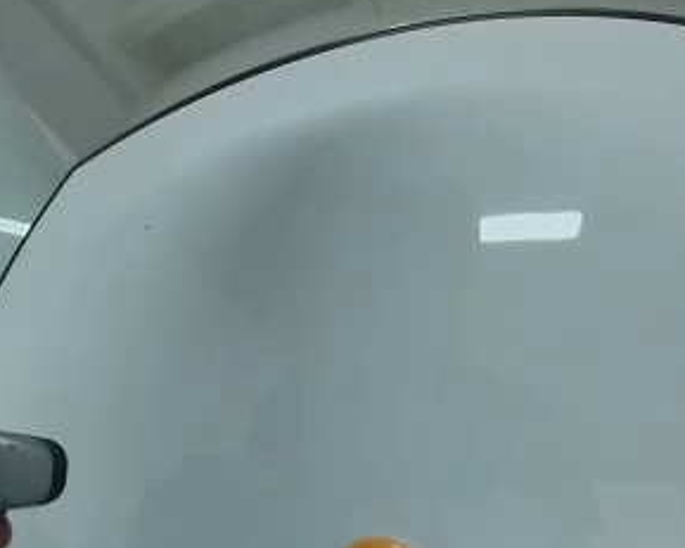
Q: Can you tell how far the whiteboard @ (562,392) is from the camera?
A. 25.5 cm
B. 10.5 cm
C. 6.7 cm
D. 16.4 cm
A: B
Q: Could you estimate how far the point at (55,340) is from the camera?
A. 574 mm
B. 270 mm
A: B
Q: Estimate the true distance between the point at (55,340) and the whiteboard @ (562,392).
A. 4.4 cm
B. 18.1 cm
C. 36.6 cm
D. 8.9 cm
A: C
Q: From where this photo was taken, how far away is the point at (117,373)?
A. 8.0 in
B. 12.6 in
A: A
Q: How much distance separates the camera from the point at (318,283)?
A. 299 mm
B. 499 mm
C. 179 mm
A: C
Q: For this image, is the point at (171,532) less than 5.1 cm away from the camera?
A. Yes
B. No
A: B
